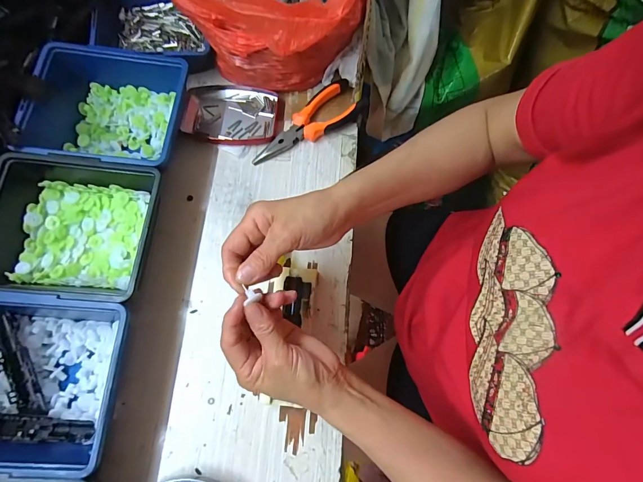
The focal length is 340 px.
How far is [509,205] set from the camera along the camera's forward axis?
284 millimetres

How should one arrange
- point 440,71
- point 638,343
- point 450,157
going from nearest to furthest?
point 638,343 → point 450,157 → point 440,71

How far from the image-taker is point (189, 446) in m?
0.348

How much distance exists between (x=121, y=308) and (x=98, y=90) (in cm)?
30.0

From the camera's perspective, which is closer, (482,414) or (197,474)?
(482,414)

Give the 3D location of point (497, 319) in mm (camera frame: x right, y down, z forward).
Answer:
(138, 62, 269)

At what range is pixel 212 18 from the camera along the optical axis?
1.268ft

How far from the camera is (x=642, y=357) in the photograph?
17.8 cm

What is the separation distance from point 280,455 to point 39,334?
281mm

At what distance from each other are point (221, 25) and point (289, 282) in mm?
302

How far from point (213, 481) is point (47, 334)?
0.231 m

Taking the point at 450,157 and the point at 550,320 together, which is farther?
the point at 450,157

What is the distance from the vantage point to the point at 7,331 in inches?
13.73

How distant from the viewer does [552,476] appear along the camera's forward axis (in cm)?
19.8

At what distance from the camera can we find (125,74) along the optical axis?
43.0 centimetres

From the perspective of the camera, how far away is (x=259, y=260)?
27.3 cm

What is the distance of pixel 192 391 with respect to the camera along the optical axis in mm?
362

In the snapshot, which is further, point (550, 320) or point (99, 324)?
point (99, 324)

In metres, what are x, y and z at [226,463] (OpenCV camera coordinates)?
(-0.095, 0.221, 0.342)

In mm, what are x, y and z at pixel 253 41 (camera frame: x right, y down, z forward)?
(-77, -228, 392)

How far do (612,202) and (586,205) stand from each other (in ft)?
0.044

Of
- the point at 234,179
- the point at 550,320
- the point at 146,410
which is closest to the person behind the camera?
the point at 550,320

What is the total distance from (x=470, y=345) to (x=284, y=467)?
0.217 metres
